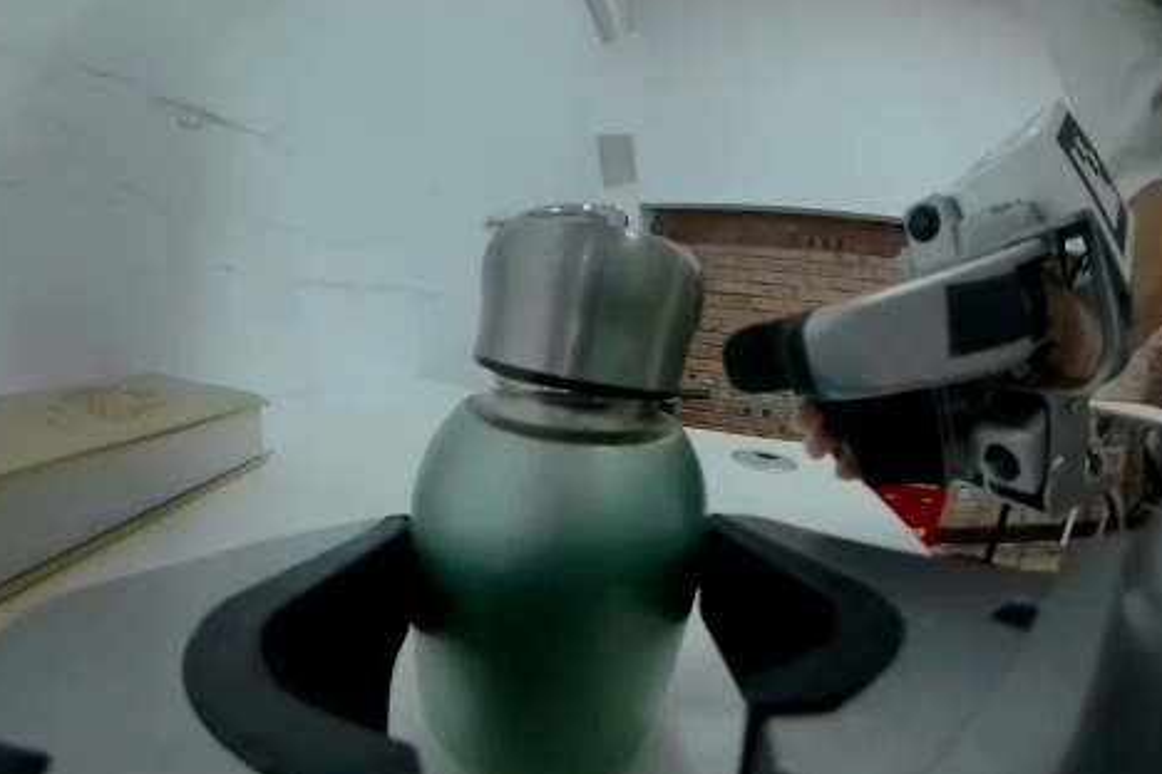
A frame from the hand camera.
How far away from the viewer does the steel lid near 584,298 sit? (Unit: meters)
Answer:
About 0.084m from the camera.
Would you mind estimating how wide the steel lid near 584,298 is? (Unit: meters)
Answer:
Just about 0.059m.
